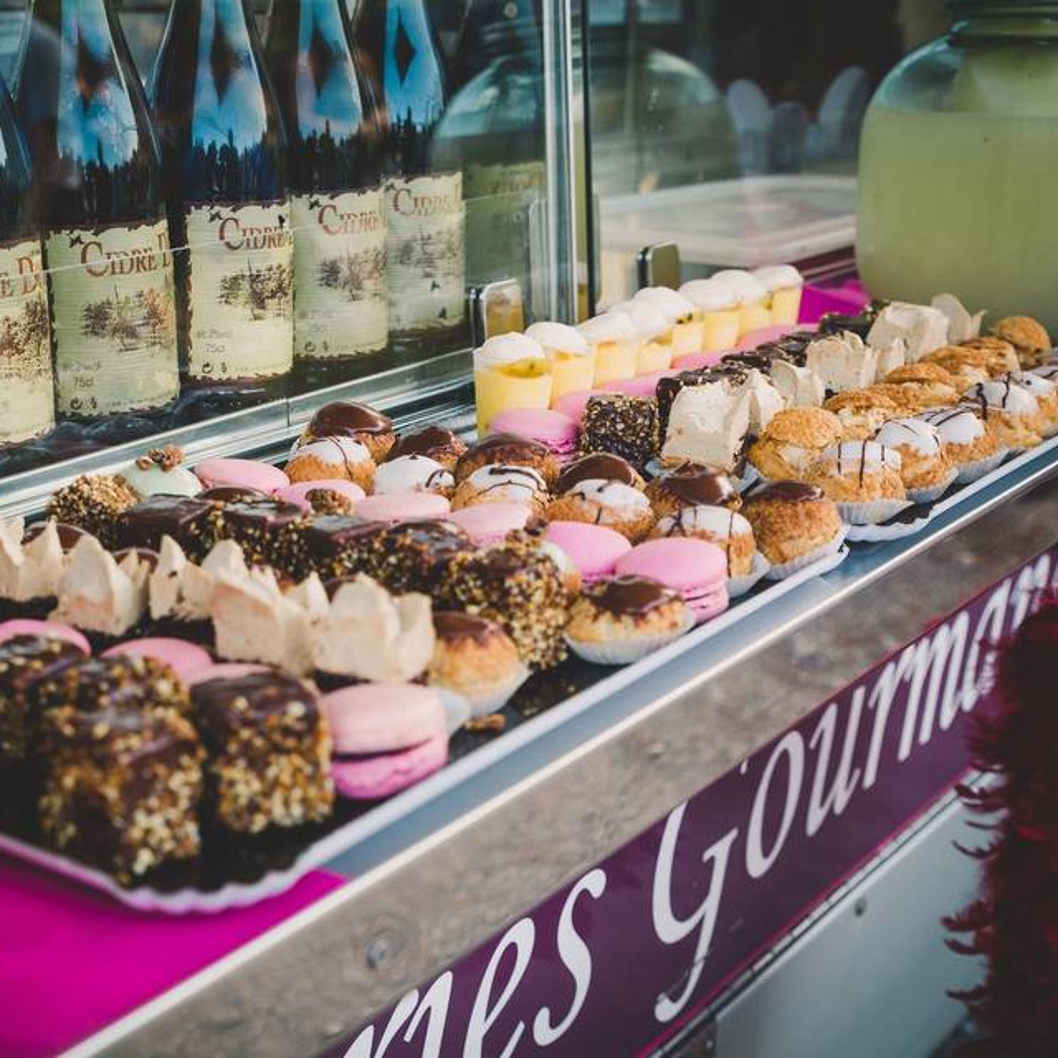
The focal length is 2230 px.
40 cm — is the pink macaron at <384, 738> closer than that to the camera?
[a] Yes [b] No
b
Distance of the paper cupcake liner at <627, 647> relative to the cream puff at <714, 533>?
[a] 14.4 cm [b] 8.6 cm
b
Is the spot at <834, 805> more remote from the camera than the spot at <28, 891>?
[a] No [b] Yes
b
From this vantage point, how far off is the small plastic cup of dessert at <509, 376>?
[a] 212.4 cm [b] 464.8 cm [c] 97.1 cm
c
